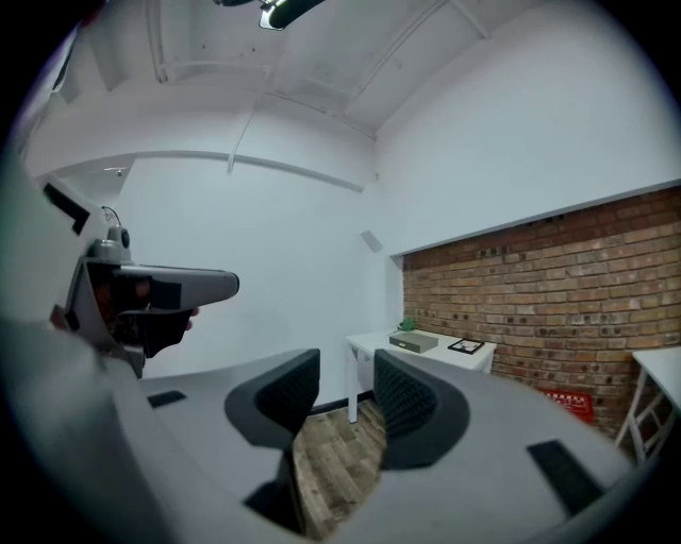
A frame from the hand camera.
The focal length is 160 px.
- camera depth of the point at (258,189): 110 centimeters
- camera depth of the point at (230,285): 16 centimeters
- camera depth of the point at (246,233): 103 centimeters
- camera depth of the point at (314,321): 118 centimeters
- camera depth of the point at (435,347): 79 centimeters
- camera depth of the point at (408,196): 124 centimeters
